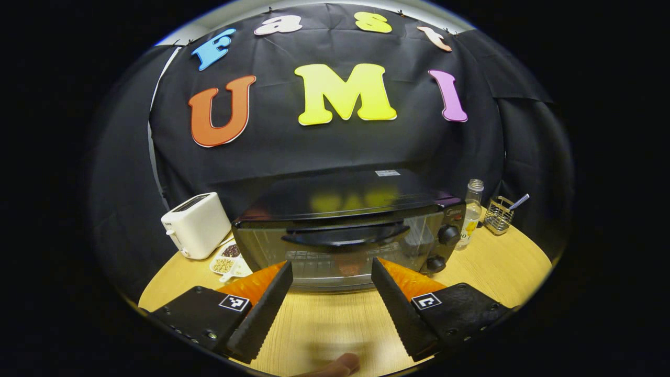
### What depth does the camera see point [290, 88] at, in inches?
Roughly 17.8 inches.

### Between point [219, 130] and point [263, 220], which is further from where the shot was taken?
Point [219, 130] is deeper.

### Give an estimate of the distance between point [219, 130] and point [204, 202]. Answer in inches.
Approximately 11.8 inches.

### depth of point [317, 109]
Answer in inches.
Roughly 19.0 inches from the viewpoint.

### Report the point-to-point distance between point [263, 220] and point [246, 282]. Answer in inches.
About 4.1 inches, straight-line.

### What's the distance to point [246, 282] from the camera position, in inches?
Maybe 3.7 inches.

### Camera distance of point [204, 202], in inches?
Maybe 15.0 inches.

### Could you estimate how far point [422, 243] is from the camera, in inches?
It's roughly 8.2 inches from the lens.

